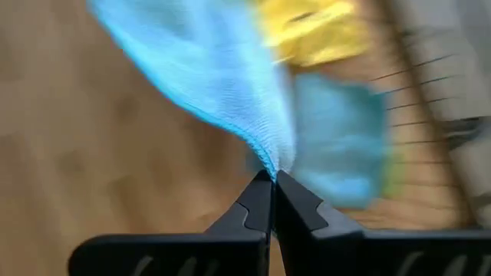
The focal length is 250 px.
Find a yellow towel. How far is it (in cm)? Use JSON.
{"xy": [312, 27], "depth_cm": 46.0}
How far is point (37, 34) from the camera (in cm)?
37.3
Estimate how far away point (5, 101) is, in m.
0.357
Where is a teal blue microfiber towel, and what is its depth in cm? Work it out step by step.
Location: (341, 119)
Edges: (339, 206), (342, 84)
Apparent size = √((342 − 339)² + (206 − 84)²) = 122 px
Actual size ≈ 22.4 cm
Depth = focal length × actual size / apparent size = 250 × 22.4 / 122 = 45.9 cm
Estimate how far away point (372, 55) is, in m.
0.486
